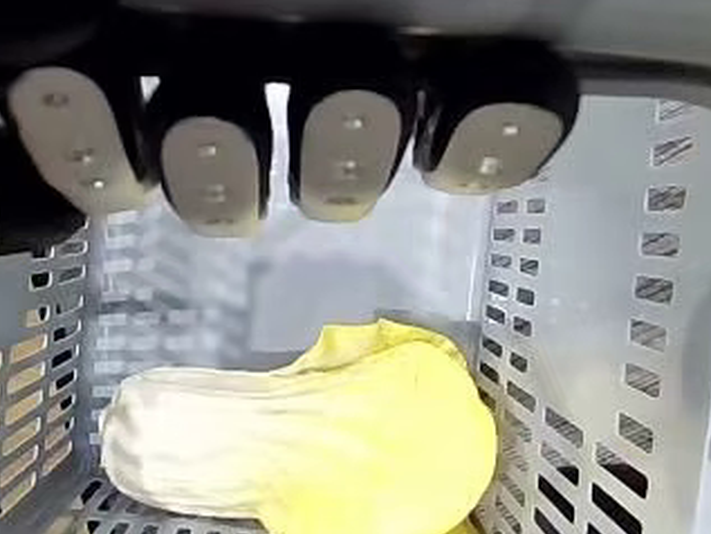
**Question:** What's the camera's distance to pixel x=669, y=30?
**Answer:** 7.2cm, roughly.

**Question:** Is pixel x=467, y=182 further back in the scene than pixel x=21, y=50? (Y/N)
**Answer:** Y.

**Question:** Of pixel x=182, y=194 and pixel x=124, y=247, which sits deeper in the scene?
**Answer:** Pixel x=124, y=247 is more distant.

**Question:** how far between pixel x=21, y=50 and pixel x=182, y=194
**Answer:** Just about 2.9cm.

